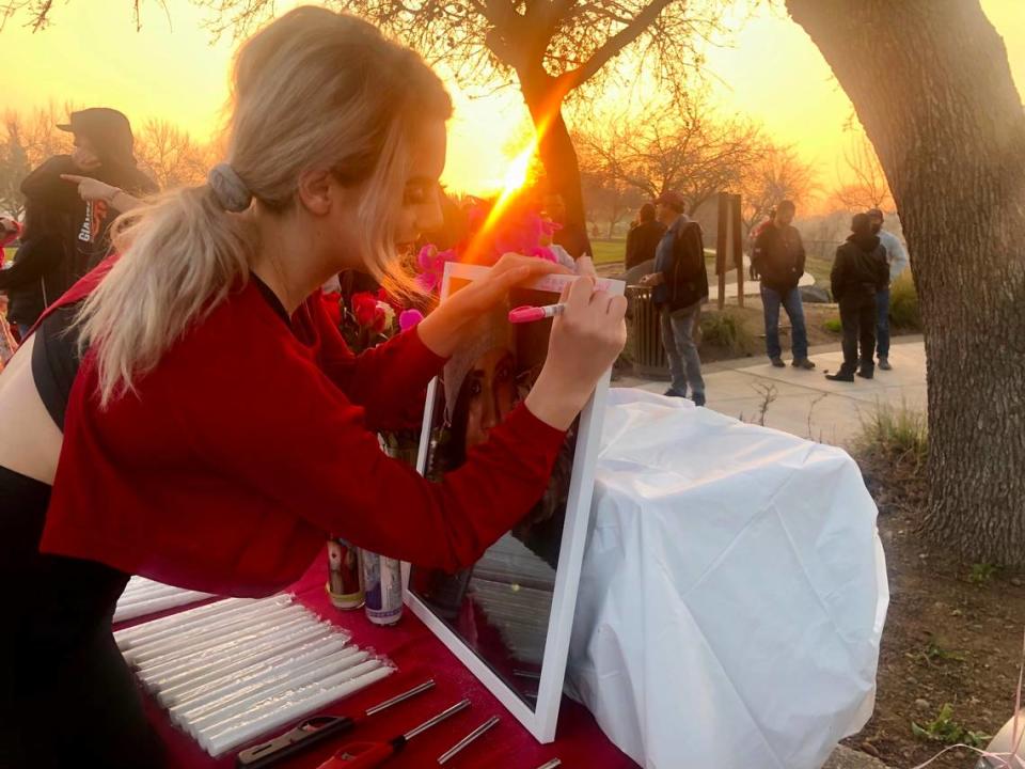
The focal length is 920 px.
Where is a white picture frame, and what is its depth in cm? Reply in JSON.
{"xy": [565, 558], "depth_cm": 130.5}
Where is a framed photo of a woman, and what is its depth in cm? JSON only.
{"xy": [540, 546], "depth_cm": 141.9}
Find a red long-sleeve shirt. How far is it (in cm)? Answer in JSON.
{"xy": [276, 458], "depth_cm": 113.5}
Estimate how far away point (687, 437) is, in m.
1.481
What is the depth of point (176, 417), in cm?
112.4
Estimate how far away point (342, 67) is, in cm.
120.4
